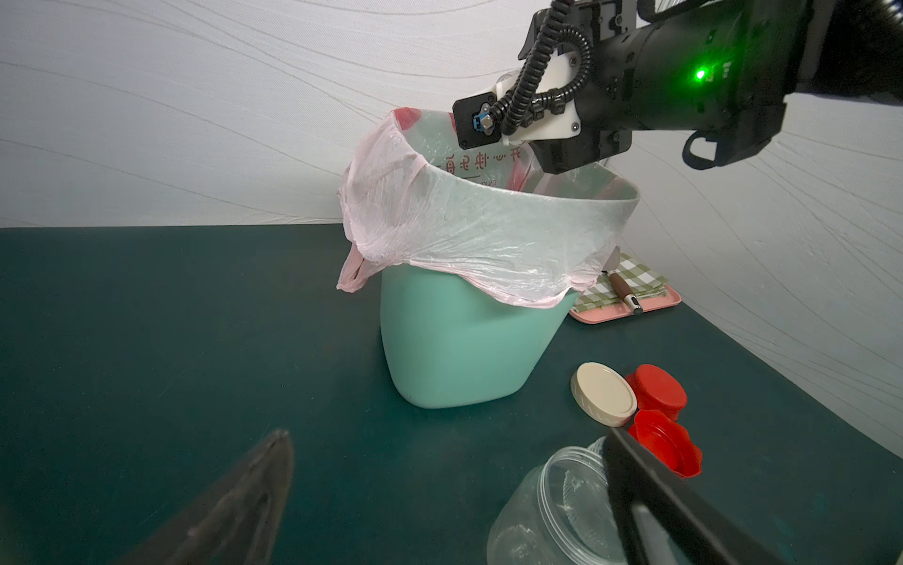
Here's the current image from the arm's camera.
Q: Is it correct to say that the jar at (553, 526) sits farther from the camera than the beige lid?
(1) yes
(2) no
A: 2
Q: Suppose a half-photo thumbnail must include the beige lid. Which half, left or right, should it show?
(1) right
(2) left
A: 1
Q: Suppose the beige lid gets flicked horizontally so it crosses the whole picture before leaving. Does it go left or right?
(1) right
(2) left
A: 2
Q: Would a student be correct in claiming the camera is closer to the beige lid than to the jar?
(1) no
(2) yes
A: 1
